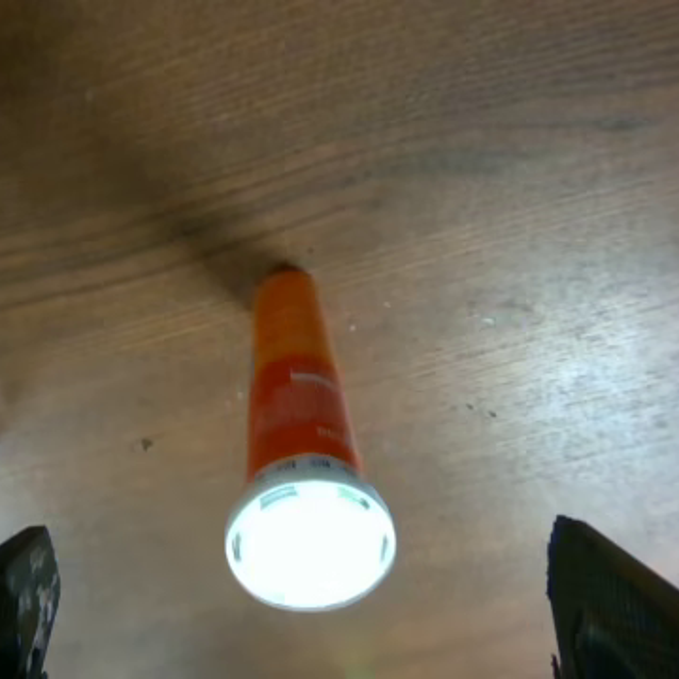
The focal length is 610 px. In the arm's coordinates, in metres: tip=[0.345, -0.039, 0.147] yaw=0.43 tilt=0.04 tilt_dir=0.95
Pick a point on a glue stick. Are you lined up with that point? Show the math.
Glue stick: pixel (312, 525)
Where the gripper would land: (275, 473)
Gap right in the image: about 0.007 m
Gap up in the image: about -0.011 m
Image right, in the arm's axes = (cos(yaw), sin(yaw)) = (cos(0.43), sin(0.43)) = (0.909, 0.417)
Image up, in the arm's axes = (-sin(yaw), cos(yaw)) = (-0.417, 0.909)
Move = gap right * image right + gap up * image up = 0.007 * (0.909, 0.417) + (-0.011) * (-0.417, 0.909) = (0.011, -0.007) m
New position = tip + move = (0.345, -0.039) + (0.011, -0.007) = (0.356, -0.046) m
Length of the move = sqrt(0.011^2 + (-0.007)^2) = 0.013 m
Lined up (within 0.02 m)? 0.013 < 0.02, so yes
